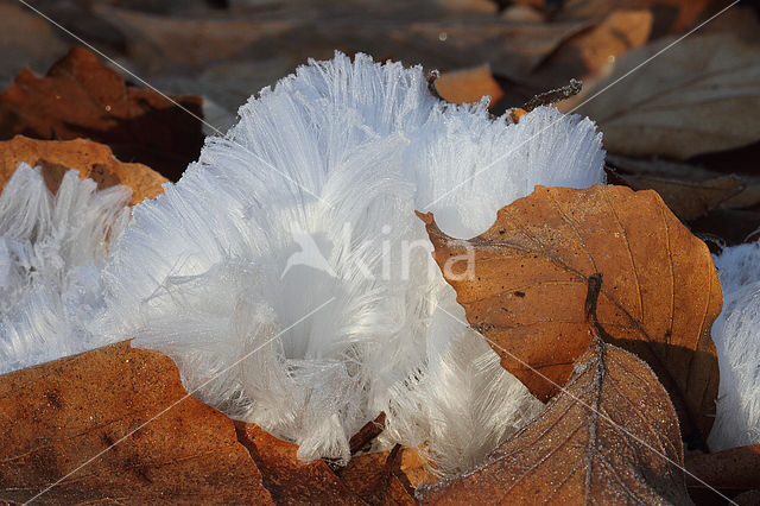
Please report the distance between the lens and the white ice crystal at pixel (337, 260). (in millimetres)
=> ~221 millimetres
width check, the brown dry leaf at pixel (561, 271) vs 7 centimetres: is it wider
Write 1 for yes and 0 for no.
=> 0
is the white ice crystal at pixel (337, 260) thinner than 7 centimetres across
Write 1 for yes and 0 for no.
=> 0
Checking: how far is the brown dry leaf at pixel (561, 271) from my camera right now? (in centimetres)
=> ~21.5 centimetres
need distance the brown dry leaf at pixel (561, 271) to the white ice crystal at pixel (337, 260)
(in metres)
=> ~0.043 metres
